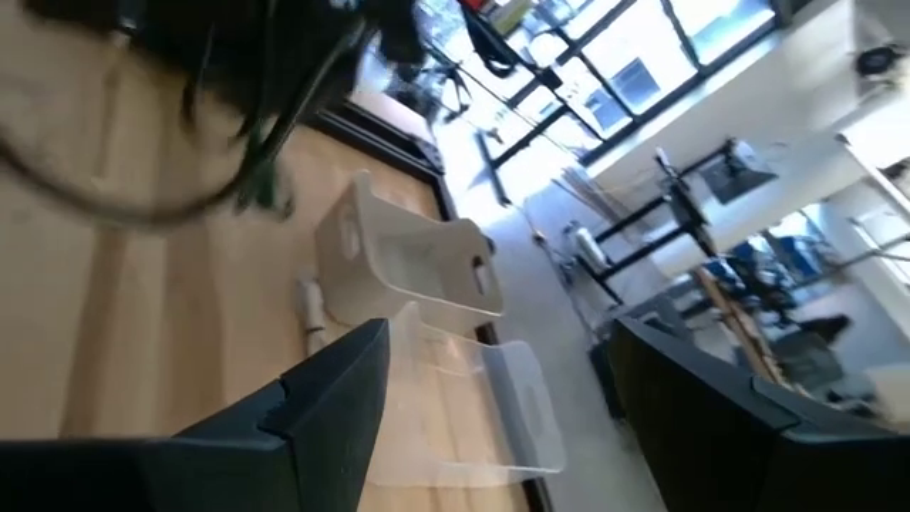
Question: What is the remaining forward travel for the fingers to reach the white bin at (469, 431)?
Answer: Roughly 29.6 centimetres

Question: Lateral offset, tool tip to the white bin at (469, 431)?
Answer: 0.5 centimetres to the left

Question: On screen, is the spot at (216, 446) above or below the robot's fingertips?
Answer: Below

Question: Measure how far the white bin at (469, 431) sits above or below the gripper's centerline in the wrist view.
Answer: 29.0 centimetres down

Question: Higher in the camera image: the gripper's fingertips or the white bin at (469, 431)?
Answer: The gripper's fingertips

